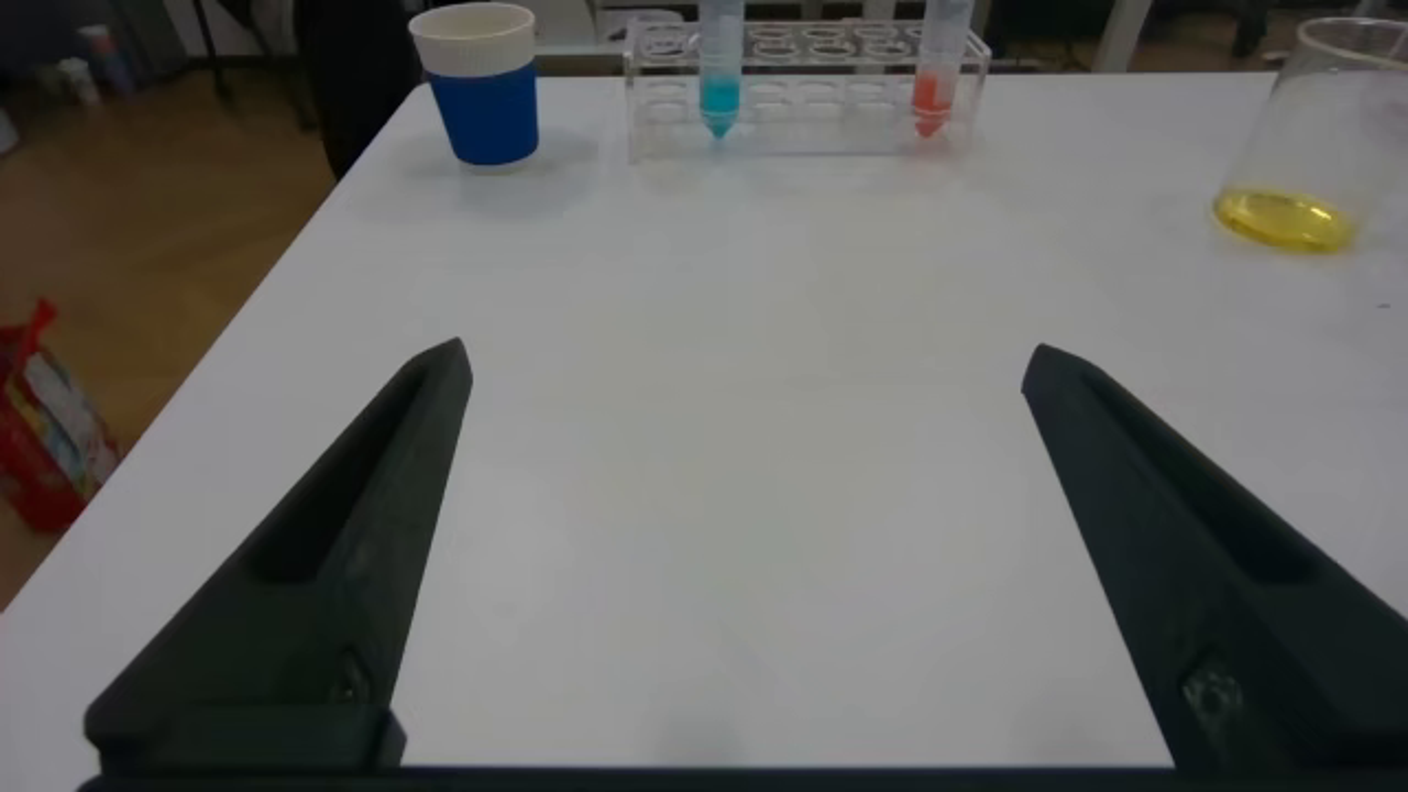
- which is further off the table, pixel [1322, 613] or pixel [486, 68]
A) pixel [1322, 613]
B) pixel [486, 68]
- A
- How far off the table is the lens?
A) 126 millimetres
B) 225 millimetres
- B
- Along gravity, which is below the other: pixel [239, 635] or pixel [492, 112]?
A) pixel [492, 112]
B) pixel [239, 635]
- A
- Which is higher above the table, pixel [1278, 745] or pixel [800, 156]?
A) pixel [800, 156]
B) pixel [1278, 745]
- B
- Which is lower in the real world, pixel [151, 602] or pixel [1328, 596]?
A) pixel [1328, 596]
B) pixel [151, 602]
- B
